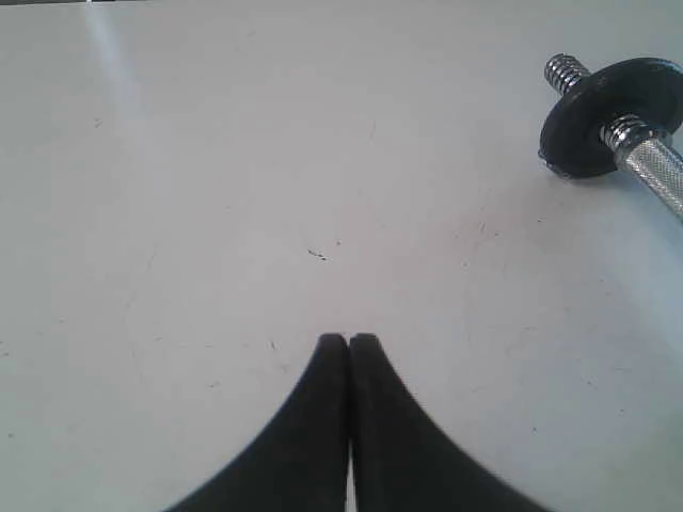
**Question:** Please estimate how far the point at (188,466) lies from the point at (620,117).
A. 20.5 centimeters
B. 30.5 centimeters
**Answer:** B.

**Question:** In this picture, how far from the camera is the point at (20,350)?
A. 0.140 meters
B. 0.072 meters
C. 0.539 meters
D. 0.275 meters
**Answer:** D.

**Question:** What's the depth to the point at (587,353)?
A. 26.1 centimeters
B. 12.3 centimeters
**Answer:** A.

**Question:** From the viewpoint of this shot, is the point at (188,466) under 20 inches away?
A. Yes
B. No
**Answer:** A.

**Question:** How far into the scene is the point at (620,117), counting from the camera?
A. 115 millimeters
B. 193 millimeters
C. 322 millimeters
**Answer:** C.

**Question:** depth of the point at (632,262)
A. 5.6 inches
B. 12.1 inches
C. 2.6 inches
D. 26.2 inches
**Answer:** B.

